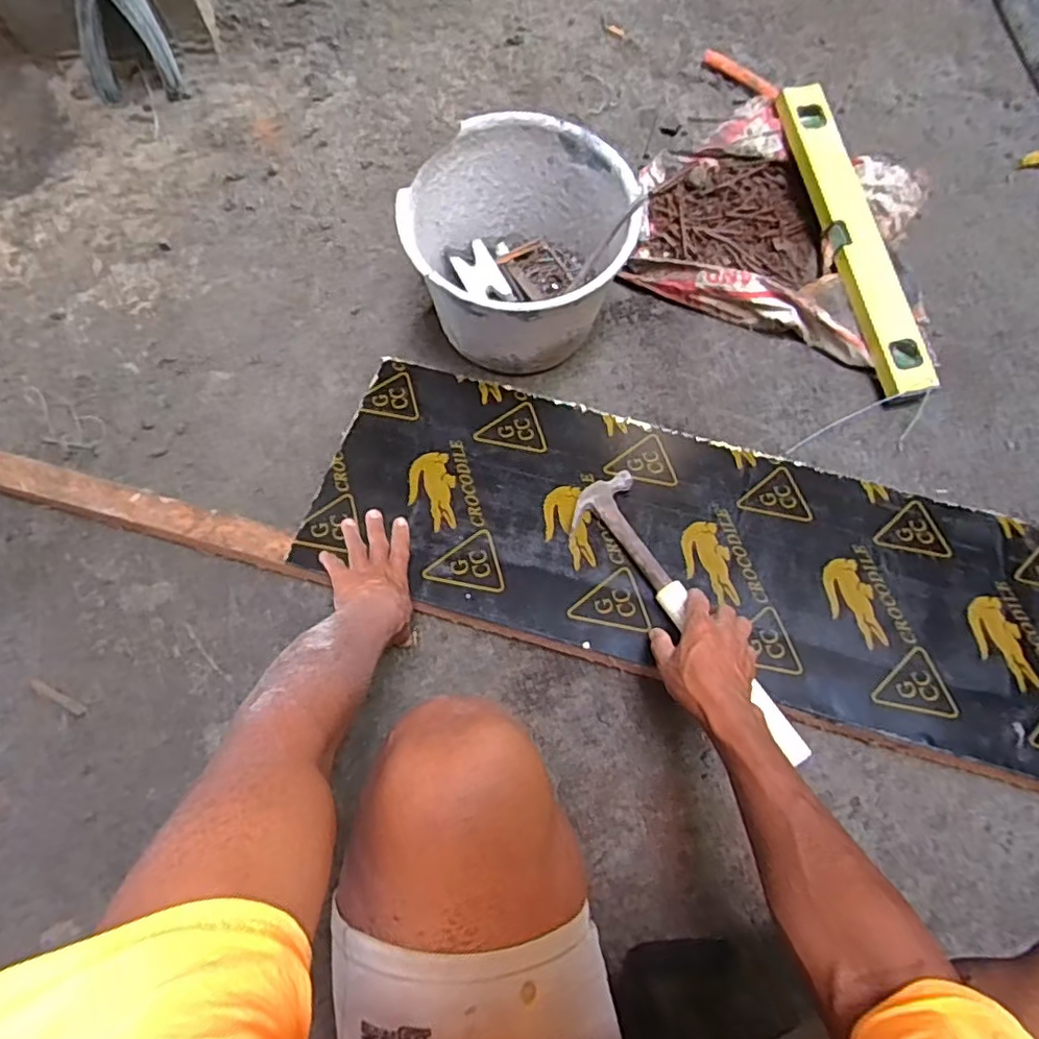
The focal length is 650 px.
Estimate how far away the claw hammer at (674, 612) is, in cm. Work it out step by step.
Edges: (607, 480), (794, 766)
True size parallel to the image plane ≈ 37.6 cm
Size in the image = √((794 - 607)² + (766 - 480)²) = 342 px
Depth = focal length × true size / size in the image = 650 × 37.6 / 342 = 71.5 cm
